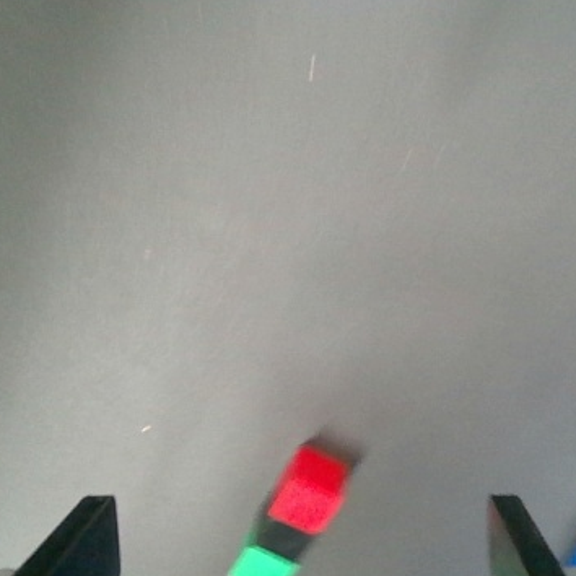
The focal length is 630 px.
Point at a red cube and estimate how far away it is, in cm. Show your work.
Position in the image: (311, 490)
Edges: (294, 528), (328, 456)
Size in pixels = √((328 - 294)² + (528 - 456)²) = 80 px
Actual size ≈ 5.1 cm
Distance = focal length · actual size / size in pixels = 630 · 5.1 / 80 = 40.2 cm
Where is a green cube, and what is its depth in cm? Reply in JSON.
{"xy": [264, 571], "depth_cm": 42.3}
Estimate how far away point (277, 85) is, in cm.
33.5
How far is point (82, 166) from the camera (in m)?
0.362
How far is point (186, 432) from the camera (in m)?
0.429
